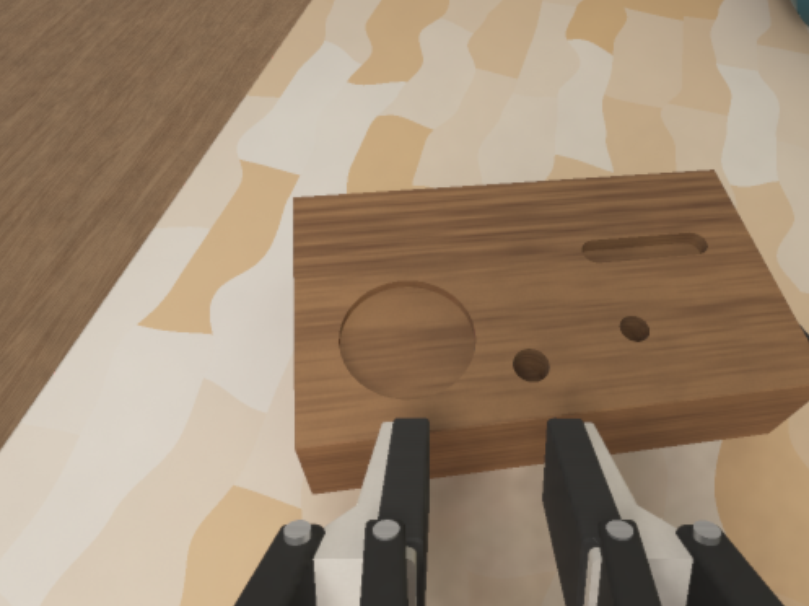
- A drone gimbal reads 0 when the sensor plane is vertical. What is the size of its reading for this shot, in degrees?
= 57
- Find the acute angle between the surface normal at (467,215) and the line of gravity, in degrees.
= 0
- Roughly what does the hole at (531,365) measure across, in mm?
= 11
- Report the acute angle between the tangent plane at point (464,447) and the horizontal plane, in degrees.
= 90
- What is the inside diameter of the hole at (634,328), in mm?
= 9
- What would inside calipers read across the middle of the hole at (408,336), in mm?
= 40
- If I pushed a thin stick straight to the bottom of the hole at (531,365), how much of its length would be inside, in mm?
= 11
